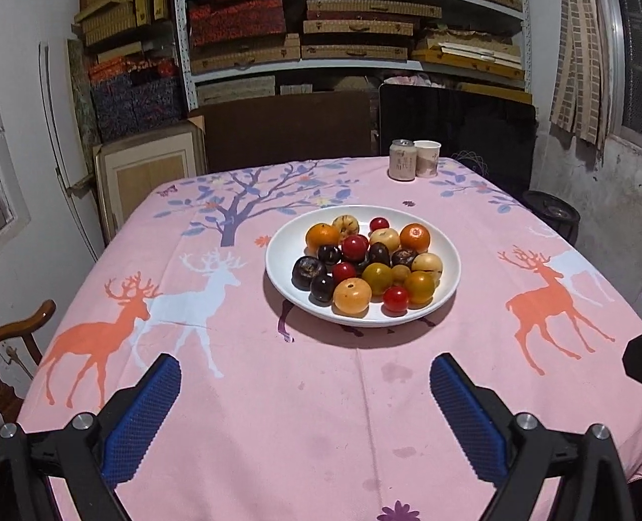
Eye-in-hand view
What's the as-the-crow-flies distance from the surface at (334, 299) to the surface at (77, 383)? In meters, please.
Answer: Around 0.315 m.
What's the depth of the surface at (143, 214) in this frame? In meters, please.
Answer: Around 0.592 m.
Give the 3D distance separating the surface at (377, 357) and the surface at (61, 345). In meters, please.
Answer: Around 0.397 m.
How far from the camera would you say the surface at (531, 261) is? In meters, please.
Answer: Around 0.420 m.
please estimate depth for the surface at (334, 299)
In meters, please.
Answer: Around 0.337 m.
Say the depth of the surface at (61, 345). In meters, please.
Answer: Around 0.283 m.
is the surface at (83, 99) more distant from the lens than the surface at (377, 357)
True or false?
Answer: True.
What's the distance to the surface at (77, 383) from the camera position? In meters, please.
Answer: Around 0.241 m.
